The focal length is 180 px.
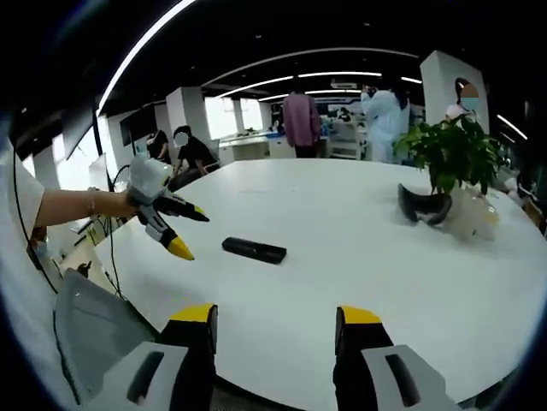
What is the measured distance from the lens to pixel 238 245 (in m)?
0.388

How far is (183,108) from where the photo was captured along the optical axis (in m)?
2.855

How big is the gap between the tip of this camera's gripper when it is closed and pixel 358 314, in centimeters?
5.5

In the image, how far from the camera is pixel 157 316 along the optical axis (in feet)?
0.795

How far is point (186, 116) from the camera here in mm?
2995

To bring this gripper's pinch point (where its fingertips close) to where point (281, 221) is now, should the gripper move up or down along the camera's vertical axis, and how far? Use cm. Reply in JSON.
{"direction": "up", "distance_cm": 4.9}

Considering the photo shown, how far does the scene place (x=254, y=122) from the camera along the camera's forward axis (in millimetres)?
4825

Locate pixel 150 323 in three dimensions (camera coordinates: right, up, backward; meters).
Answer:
(-0.222, -0.187, -0.227)

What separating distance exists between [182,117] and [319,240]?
3932mm

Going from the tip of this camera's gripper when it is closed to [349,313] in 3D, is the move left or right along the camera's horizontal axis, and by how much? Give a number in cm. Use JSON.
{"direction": "right", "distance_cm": 3.3}

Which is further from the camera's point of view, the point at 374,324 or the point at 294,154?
the point at 294,154

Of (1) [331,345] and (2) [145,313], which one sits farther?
(2) [145,313]

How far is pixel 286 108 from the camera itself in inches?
71.66

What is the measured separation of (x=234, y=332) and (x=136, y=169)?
0.999 ft

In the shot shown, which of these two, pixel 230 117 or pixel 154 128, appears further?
pixel 230 117

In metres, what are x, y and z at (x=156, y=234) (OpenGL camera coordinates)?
(-0.193, -0.025, -0.251)

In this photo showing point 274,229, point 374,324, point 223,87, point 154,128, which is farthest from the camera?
point 223,87

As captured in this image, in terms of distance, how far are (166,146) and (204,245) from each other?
2.365 metres

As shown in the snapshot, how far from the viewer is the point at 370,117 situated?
4.113 ft

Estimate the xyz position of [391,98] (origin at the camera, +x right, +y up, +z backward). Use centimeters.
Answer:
(92.9, 96.5, -96.9)

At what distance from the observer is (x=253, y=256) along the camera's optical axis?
363 mm

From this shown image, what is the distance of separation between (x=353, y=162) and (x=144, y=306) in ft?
3.722

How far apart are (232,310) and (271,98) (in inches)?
224.50

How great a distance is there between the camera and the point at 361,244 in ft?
1.159

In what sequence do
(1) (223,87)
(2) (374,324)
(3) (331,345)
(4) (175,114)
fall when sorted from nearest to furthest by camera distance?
1. (2) (374,324)
2. (3) (331,345)
3. (4) (175,114)
4. (1) (223,87)

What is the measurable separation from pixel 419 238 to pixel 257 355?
417 mm

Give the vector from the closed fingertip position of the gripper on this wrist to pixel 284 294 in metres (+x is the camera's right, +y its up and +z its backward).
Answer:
(0.005, -0.068, -0.151)
